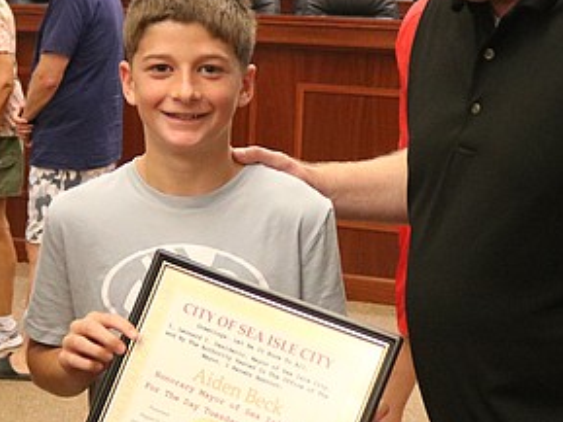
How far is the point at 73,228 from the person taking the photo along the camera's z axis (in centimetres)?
151

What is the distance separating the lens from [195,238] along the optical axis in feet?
4.88

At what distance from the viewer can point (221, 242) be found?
4.88 feet

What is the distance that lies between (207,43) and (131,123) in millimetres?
4230

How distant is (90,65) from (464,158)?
285cm

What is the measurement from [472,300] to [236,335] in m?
0.27

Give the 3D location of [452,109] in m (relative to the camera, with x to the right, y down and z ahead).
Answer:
(0.20, -0.12, 1.35)

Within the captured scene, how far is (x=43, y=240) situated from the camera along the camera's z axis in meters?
1.51

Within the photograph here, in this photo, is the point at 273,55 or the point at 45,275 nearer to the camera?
the point at 45,275

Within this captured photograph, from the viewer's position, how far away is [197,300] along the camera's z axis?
1.35 m

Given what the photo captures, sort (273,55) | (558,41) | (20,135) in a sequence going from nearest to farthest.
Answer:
(558,41) → (20,135) → (273,55)

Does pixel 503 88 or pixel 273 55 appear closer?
pixel 503 88

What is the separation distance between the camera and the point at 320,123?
511 centimetres

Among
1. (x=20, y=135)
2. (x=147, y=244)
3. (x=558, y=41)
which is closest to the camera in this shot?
(x=558, y=41)

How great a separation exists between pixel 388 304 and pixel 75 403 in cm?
179

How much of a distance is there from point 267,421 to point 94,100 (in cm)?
282

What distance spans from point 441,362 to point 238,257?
307 millimetres

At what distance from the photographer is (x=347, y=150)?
16.7ft

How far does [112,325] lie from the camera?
1.35m

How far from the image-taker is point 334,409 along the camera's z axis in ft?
4.26

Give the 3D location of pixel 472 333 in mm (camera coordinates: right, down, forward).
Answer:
(211, 135, 1280)

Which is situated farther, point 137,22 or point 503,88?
point 137,22

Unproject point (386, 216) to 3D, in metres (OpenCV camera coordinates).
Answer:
(0.16, 0.01, 1.73)
